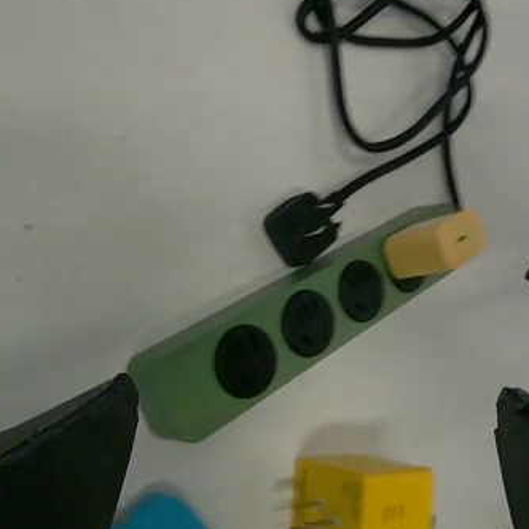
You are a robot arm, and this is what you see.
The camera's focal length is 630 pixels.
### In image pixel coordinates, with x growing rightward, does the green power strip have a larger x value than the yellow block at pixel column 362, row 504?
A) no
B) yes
A

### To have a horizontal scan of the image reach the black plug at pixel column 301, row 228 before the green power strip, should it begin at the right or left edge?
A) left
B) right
B

